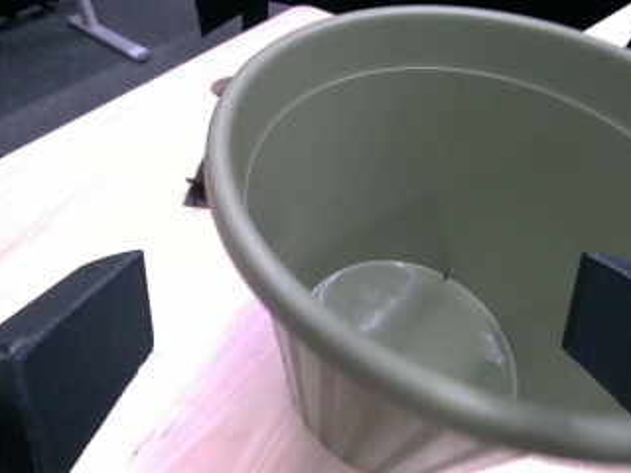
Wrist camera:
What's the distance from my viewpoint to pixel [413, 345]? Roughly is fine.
26 centimetres

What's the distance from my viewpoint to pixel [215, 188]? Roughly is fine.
14 centimetres

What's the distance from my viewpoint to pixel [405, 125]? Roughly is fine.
25 centimetres

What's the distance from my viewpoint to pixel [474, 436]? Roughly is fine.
10 centimetres

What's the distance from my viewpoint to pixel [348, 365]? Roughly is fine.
11 centimetres

